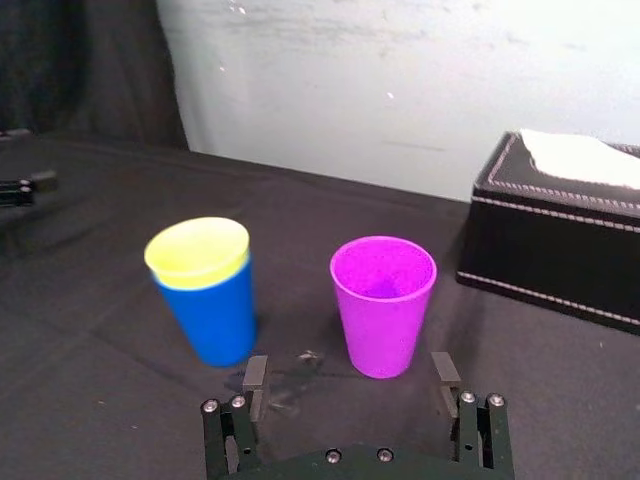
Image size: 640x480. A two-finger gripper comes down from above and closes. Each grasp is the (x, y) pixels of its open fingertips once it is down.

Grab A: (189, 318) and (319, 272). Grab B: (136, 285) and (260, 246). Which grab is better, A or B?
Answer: B

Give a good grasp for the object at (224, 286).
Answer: [[142, 298], [267, 262]]

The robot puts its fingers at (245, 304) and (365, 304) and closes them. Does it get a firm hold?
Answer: No

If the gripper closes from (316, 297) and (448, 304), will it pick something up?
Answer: Yes

